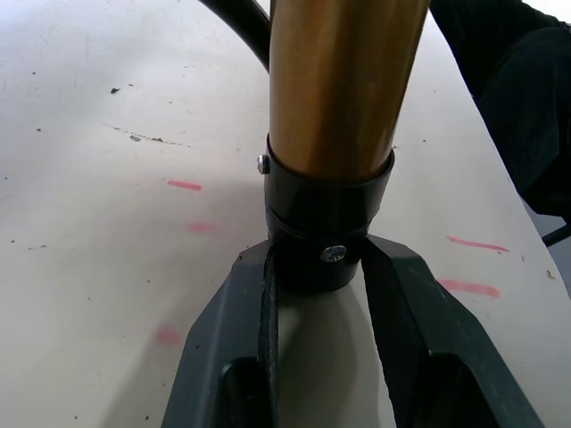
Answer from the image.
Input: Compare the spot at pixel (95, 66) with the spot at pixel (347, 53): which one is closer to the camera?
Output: Should be the spot at pixel (347, 53).
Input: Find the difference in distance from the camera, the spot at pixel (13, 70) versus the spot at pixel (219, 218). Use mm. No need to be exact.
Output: 40 millimeters.
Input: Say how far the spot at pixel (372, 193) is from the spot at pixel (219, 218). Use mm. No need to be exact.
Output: 56 millimeters or so.
